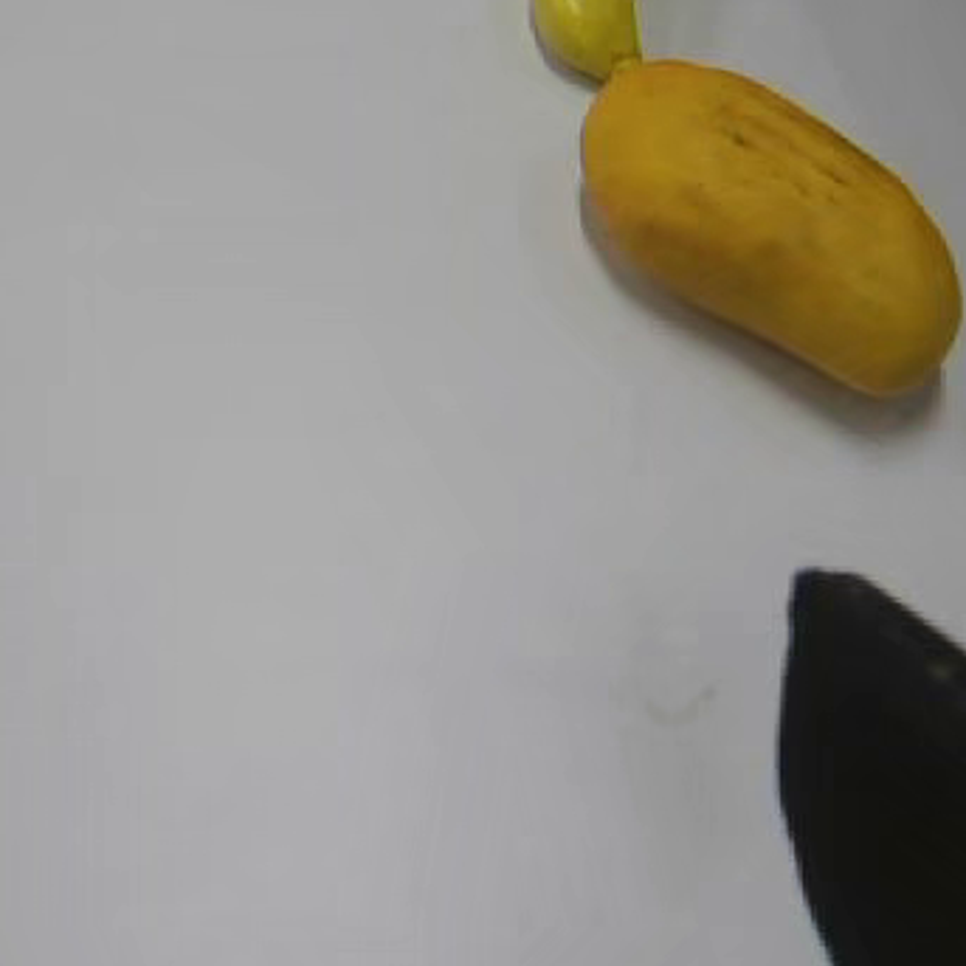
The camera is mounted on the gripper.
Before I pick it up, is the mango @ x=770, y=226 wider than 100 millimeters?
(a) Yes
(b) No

b

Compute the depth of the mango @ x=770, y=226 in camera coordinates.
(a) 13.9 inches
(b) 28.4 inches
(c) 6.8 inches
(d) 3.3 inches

a

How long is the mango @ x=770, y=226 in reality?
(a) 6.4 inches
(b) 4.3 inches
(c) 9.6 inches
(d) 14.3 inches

b

